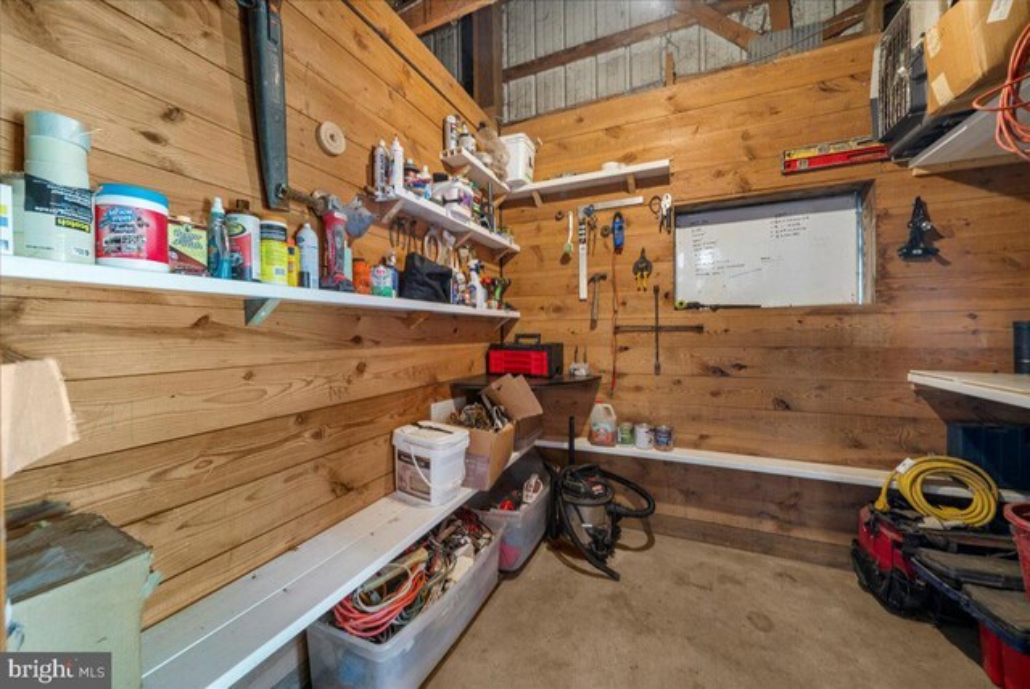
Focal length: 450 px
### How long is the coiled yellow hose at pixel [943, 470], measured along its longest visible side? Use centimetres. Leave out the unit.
36

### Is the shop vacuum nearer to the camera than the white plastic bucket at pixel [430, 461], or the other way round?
white plastic bucket

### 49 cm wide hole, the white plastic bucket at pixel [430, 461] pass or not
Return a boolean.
true

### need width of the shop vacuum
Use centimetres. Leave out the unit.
39

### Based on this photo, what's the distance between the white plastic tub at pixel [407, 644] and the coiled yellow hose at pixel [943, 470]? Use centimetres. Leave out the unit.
175

